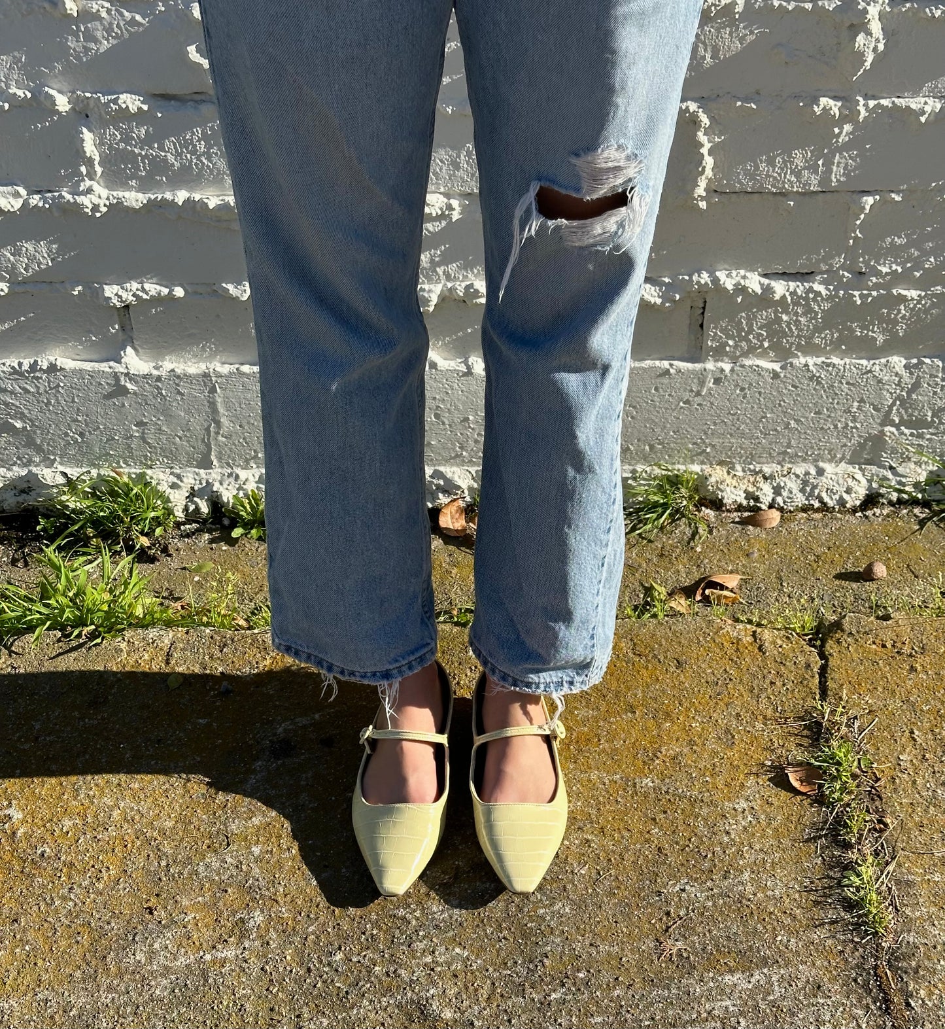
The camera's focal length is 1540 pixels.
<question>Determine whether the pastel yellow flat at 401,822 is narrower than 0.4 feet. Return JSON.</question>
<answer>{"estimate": true}</answer>
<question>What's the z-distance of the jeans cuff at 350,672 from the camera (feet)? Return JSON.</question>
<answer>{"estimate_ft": 4.7}</answer>
